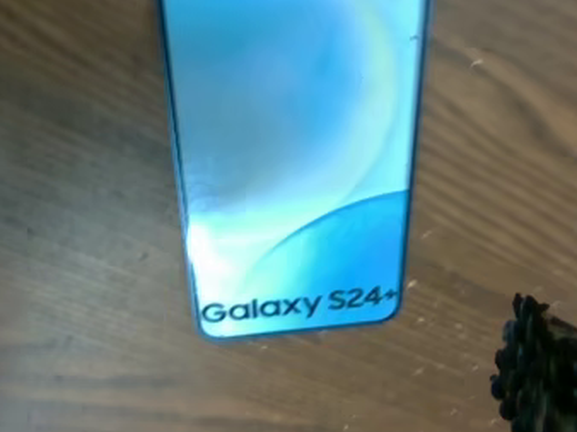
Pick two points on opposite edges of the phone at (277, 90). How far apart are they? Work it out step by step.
Physical span ≈ 7.4 cm
Opposite edges: (169, 102), (420, 75)
Apparent span = sqrt((420 - 169)^2 + (102 - 75)^2) = 252 px
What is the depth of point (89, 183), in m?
0.177
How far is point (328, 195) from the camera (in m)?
0.178
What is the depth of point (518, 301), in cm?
21.8
